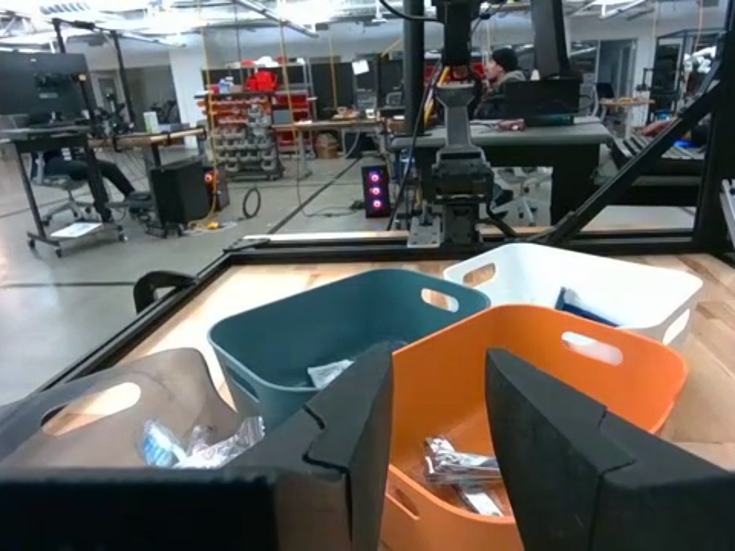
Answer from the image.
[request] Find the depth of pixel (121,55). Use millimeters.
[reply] Depth: 3945 mm.
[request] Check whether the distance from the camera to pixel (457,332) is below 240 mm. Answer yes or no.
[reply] No
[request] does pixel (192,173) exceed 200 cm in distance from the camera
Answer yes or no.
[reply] Yes
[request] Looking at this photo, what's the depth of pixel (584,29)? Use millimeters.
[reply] I'd estimate 3402 mm.
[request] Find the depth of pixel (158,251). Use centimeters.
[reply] 264.6 cm or so.
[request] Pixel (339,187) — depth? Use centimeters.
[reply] 367.7 cm, roughly.
